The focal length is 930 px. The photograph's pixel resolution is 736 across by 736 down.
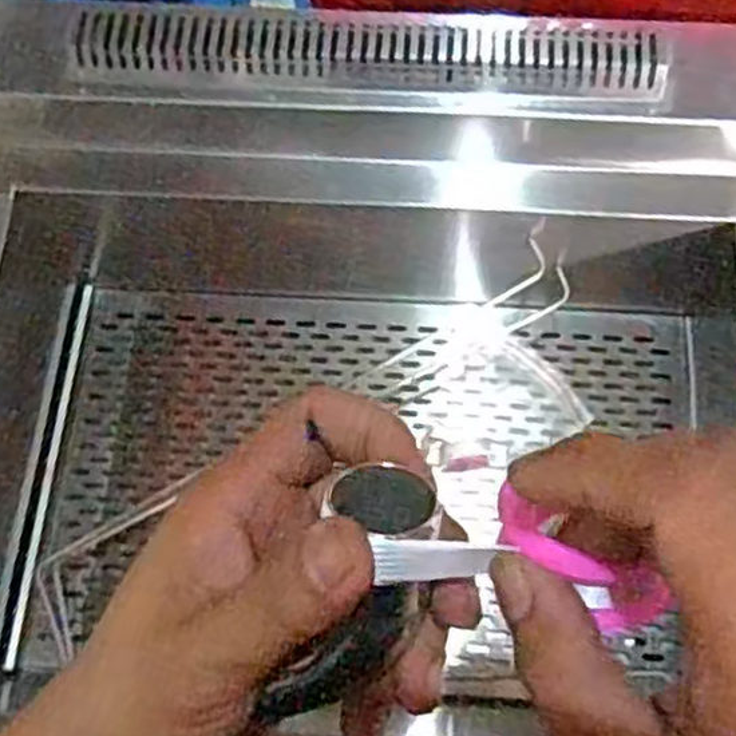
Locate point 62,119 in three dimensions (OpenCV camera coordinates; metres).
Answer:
(-0.262, -0.216, 0.808)

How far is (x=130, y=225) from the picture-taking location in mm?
889

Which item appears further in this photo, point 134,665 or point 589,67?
point 589,67

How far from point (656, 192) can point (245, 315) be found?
0.406 m

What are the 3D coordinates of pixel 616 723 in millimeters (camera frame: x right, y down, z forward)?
(57, 81, 216)

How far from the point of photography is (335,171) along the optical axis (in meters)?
0.884

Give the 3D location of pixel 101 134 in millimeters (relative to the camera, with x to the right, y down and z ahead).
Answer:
(-236, -210, 833)

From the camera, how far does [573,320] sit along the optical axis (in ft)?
2.902

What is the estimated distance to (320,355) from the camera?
0.908 meters

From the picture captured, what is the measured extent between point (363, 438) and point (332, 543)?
45 mm

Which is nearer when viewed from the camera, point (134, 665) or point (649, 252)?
point (134, 665)

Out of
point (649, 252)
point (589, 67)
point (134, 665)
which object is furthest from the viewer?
point (649, 252)

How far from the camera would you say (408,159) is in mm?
852

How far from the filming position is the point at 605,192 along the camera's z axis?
2.619ft

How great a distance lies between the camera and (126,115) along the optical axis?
83.6cm

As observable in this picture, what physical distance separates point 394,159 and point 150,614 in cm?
65.4

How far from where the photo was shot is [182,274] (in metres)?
0.925

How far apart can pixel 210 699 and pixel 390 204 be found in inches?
27.22

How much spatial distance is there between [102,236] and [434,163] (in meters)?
0.317

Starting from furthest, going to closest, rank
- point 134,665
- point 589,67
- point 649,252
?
point 649,252 > point 589,67 > point 134,665

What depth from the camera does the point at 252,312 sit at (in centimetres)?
92.0
